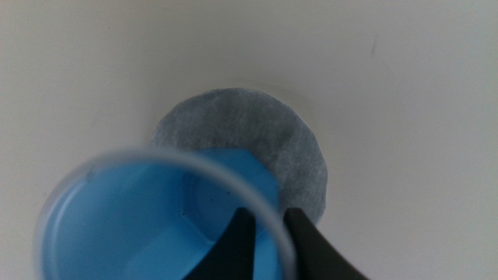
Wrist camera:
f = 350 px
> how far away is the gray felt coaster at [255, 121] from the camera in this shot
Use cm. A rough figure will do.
Approximately 16 centimeters.
